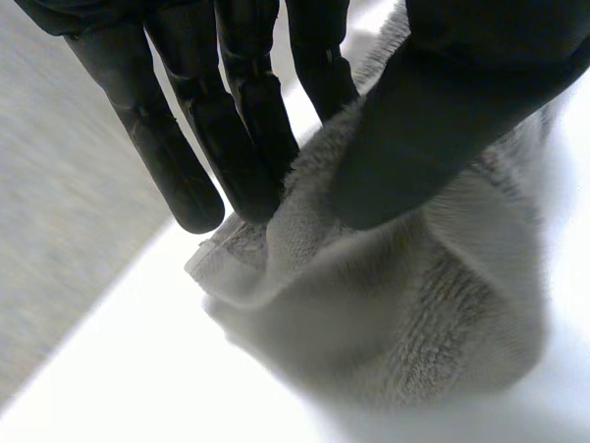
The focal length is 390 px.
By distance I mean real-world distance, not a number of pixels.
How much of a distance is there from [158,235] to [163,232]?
0.013m

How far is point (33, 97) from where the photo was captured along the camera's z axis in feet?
1.929

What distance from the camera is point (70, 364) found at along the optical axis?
53.4 cm

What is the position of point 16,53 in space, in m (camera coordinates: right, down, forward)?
(-0.410, -0.248, 0.575)

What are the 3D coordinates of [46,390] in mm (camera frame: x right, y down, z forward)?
(-338, 230, 525)

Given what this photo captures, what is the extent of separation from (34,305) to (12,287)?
42 mm

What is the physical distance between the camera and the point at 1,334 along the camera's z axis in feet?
1.879

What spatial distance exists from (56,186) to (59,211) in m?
0.040

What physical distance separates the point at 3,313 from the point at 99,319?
140mm

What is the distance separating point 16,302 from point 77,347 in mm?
120

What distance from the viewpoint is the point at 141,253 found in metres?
0.666

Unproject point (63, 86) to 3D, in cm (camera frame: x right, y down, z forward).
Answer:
(-36.2, -21.0, 60.8)

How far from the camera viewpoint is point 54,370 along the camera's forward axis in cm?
55.5

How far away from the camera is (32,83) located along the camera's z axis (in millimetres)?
587

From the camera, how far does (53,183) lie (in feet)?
1.978

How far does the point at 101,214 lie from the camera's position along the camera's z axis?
0.641 meters

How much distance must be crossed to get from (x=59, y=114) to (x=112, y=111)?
0.252 feet

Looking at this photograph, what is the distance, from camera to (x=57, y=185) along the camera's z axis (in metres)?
0.606
